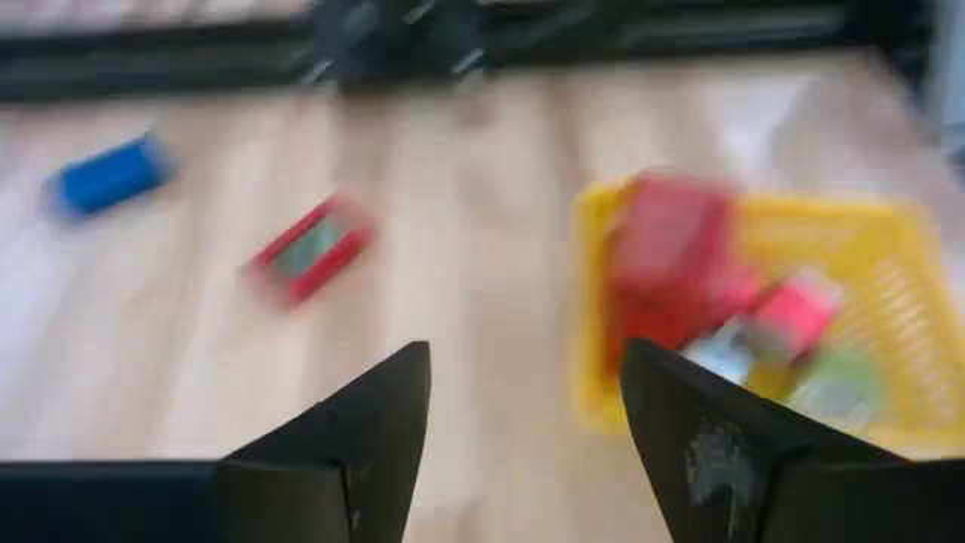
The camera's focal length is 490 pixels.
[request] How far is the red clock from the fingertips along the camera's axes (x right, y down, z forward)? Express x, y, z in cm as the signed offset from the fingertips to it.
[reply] (-11.0, -3.5, 17.2)
